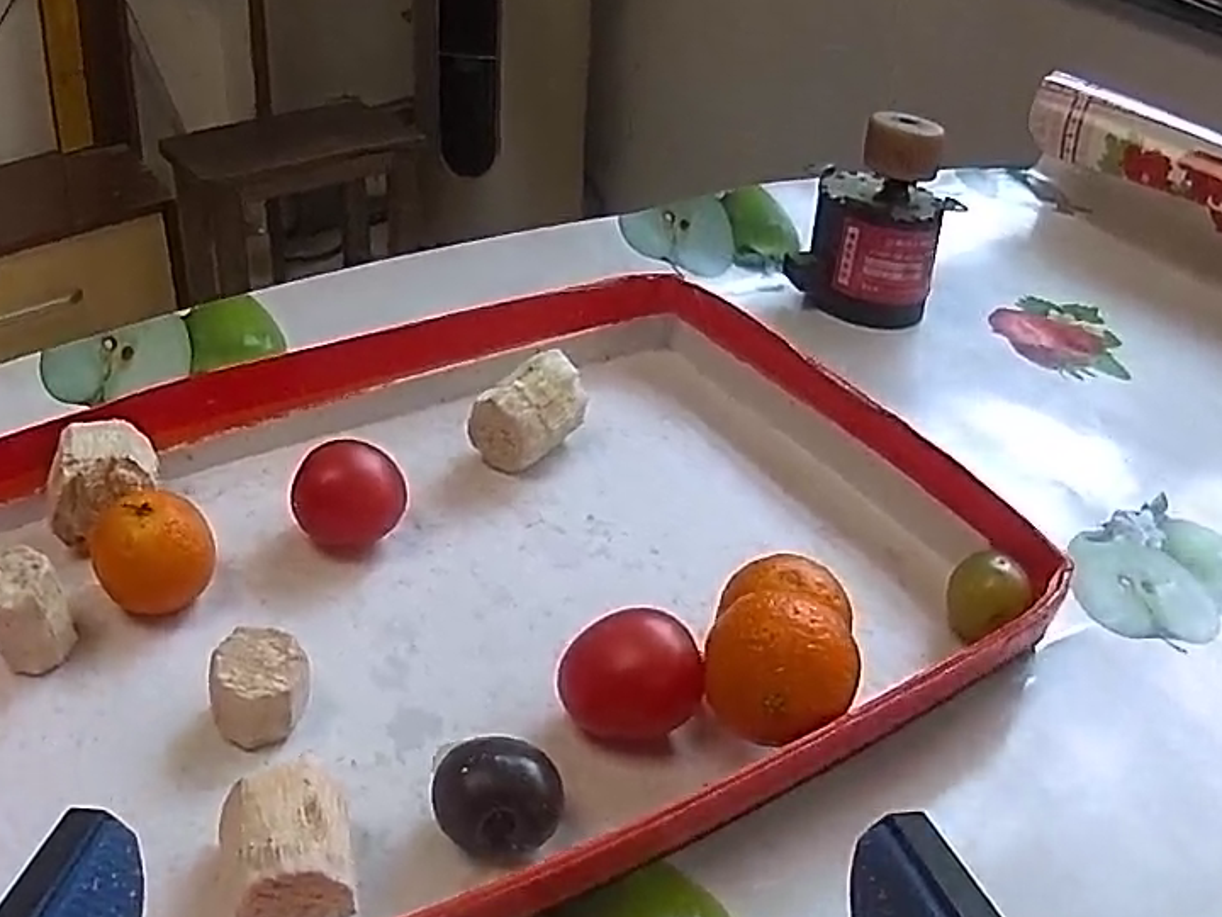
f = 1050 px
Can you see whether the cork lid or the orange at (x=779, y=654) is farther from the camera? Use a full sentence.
Between the cork lid and the orange at (x=779, y=654), the greater distance from the camera belongs to the cork lid.

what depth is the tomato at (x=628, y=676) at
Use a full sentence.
The range from the camera to the tomato at (x=628, y=676) is 9.3 inches.

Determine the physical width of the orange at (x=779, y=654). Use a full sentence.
A gripper closing on the orange at (x=779, y=654) needs an opening of about 1.4 inches.

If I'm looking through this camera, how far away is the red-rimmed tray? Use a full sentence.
The distance from the camera to the red-rimmed tray is 13.8 inches.

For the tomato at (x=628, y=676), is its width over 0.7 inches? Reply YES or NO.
YES.

